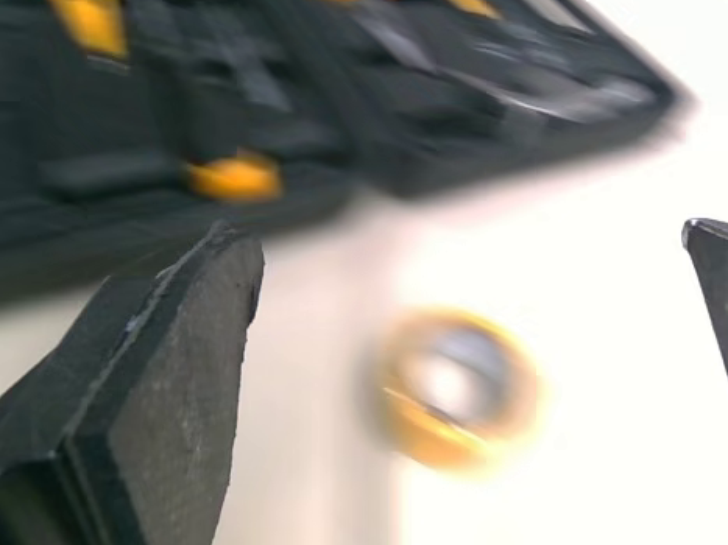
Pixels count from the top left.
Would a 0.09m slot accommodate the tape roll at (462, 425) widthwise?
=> yes
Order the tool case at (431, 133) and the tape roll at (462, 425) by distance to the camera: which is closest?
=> the tape roll
